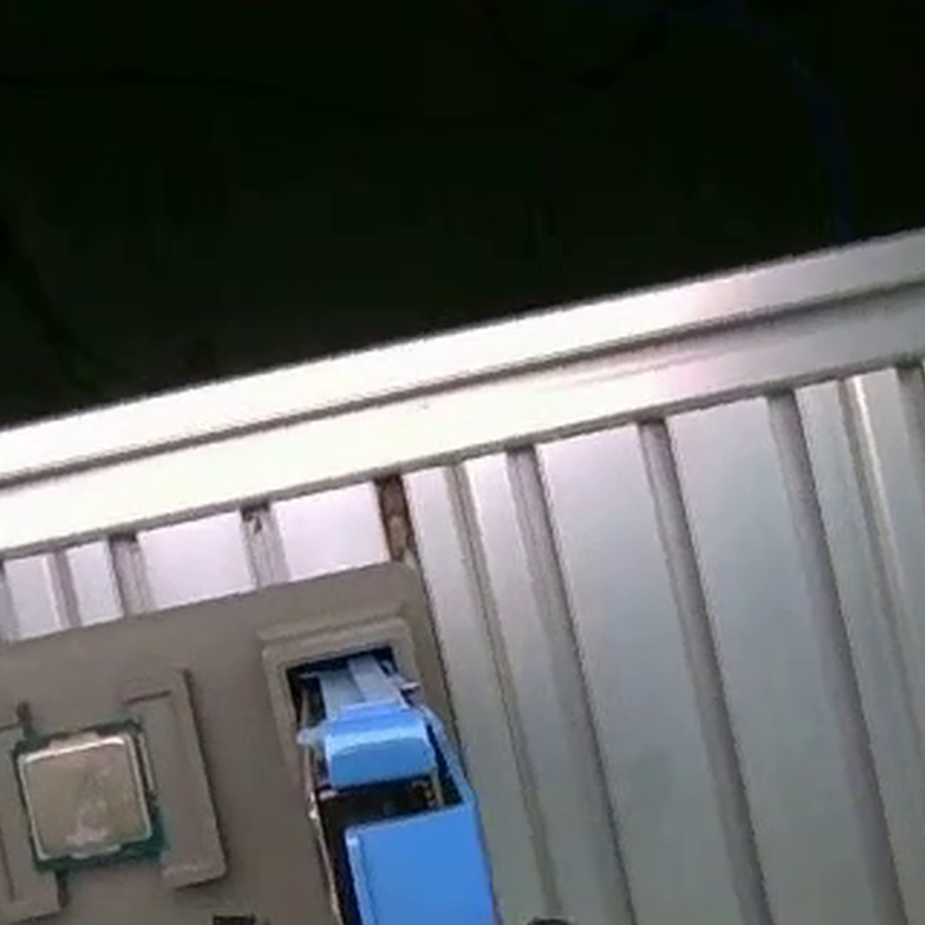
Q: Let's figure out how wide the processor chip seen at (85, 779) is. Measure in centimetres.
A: 3 cm
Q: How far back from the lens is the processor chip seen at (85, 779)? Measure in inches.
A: 12 in
